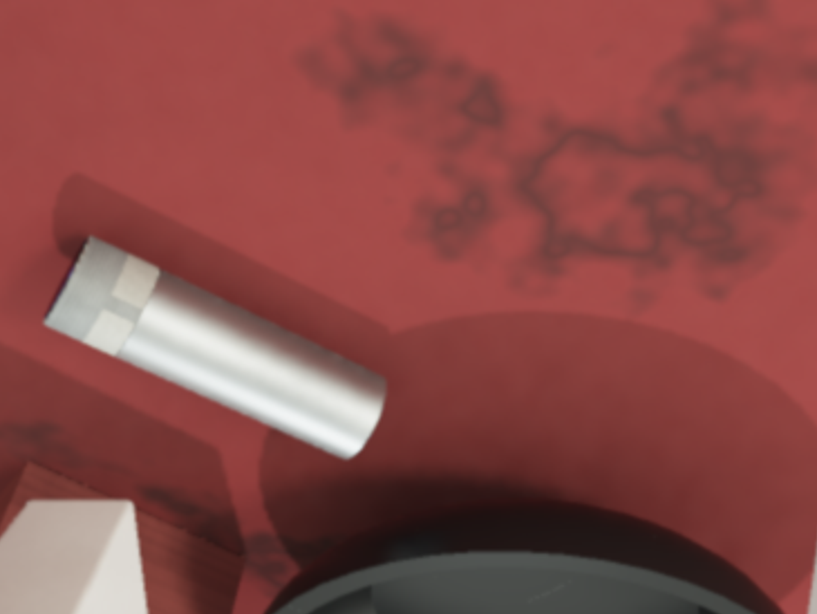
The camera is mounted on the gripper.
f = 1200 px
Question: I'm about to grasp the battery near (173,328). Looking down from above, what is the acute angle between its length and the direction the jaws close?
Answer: About 33 degrees.

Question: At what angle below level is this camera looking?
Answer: About 44 degrees.

